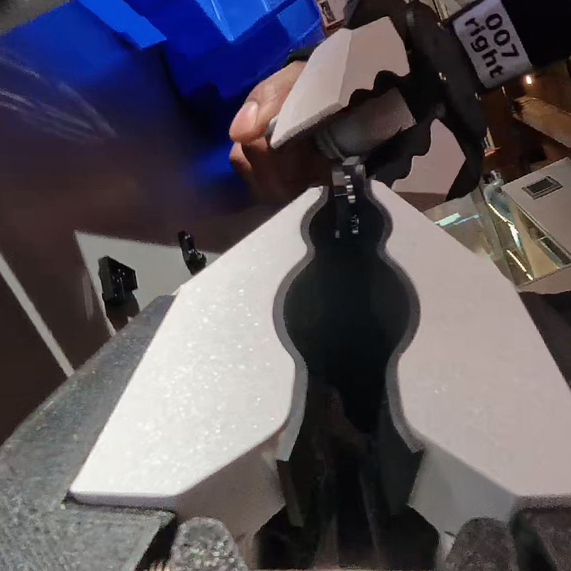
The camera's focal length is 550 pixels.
### How much more remote from the camera is the spot at pixel column 334, row 271 than the spot at pixel column 415, row 214?
178 mm

### Find the distance between the spot at pixel column 373, row 502 and the camera.
312 mm

### Need the closer of the spot at pixel column 364, row 553 and the spot at pixel column 238, row 356 to the camera.
the spot at pixel column 238, row 356

### How far back from the lens is the spot at pixel column 172, row 133?
315 mm

